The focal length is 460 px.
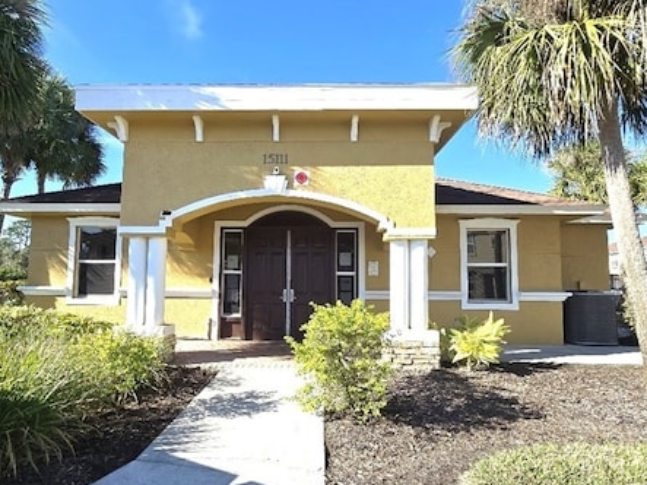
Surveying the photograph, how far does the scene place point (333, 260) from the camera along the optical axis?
10.1 meters

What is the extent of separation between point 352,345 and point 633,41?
509cm

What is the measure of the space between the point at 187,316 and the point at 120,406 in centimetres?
473

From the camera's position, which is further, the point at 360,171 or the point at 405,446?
the point at 360,171

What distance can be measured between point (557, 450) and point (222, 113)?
260 inches

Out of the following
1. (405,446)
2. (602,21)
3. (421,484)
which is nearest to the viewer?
(421,484)

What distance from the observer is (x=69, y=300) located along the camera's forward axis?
9.94 metres

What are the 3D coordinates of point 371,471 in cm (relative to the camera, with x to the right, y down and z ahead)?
(42, 201, 400)

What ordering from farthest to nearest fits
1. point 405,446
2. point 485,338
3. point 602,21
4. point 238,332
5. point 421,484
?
1. point 238,332
2. point 485,338
3. point 602,21
4. point 405,446
5. point 421,484

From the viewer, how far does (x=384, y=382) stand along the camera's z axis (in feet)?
17.0

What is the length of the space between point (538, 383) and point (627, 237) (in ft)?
7.76

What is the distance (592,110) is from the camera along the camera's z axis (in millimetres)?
6033

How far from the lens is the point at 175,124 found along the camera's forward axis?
793 cm

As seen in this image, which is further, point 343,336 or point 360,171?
point 360,171

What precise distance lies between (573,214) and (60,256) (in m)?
11.4

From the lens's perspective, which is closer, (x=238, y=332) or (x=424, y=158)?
(x=424, y=158)

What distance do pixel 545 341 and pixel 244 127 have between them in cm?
781

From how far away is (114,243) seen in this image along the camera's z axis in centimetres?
1031

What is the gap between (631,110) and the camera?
7.12 metres

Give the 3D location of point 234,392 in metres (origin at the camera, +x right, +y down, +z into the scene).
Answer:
(-1.20, 2.01, 6.05)

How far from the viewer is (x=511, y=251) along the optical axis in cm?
1033

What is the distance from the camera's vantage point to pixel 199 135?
7.84 metres

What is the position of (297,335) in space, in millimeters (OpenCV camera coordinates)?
(-587, 2016, 9874)
